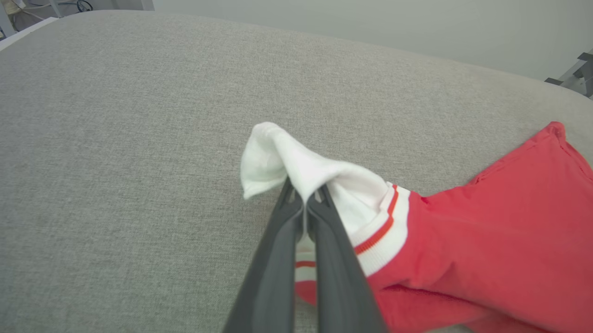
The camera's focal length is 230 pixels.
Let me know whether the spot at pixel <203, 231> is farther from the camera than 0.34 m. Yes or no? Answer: no
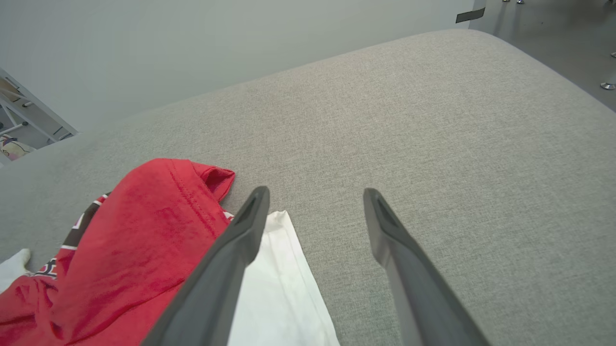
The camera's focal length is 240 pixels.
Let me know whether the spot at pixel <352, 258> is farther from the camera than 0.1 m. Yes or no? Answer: yes
